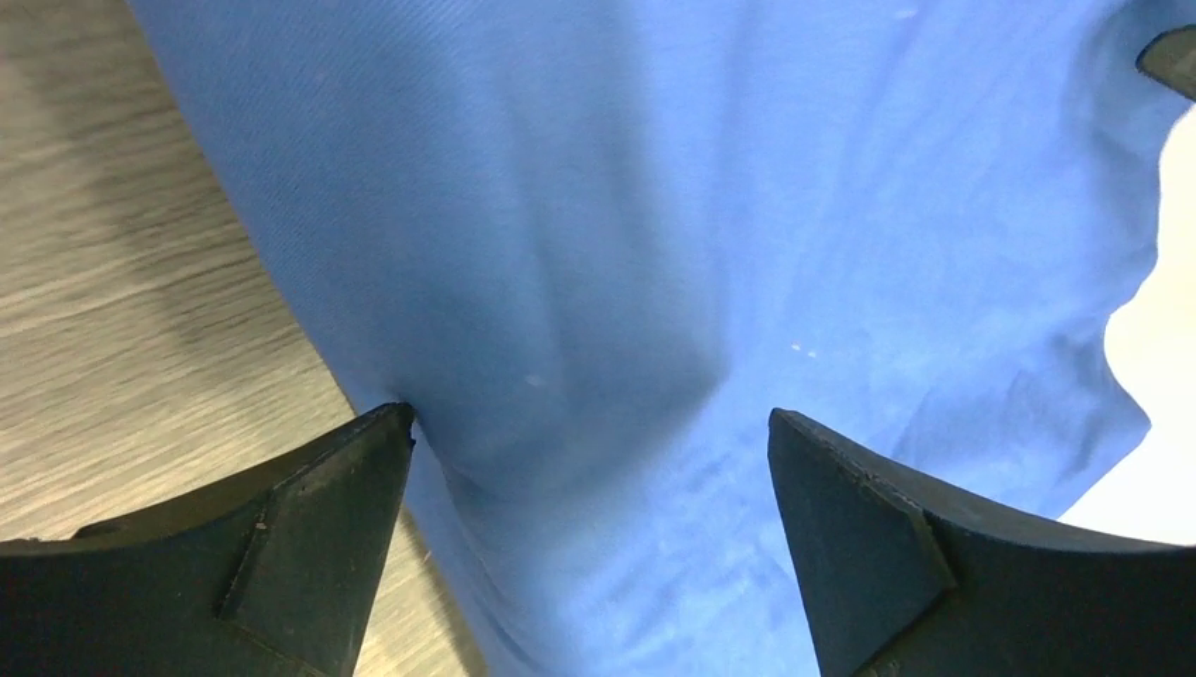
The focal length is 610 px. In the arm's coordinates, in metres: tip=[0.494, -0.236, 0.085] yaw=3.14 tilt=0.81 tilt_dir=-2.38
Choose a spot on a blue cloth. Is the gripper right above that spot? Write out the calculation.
Blue cloth: pixel (820, 254)
Going straight down, the gripper lands at: (549, 392)
Error right in the image ≈ 0.109 m
Error up in the image ≈ 0.024 m
Image right, in the arm's axes = (cos(yaw), sin(yaw)) = (cos(3.14), sin(3.14)) = (-1.000, 0.002)
Image up, in the arm's axes = (-sin(yaw), cos(yaw)) = (-0.002, -1.000)
Move = error right × image right + error up × image up = 0.109 × (-1.000, 0.002) + 0.024 × (-0.002, -1.000) = (-0.109, -0.024) m
Target = tip + move = (0.494, -0.236) + (-0.109, -0.024) = (0.385, -0.260) m
Length of the move = √((-0.109)² + (-0.024)²) = 0.112 m
Lined up (within 0.02 m)? 0.112 ≥ 0.02, so no
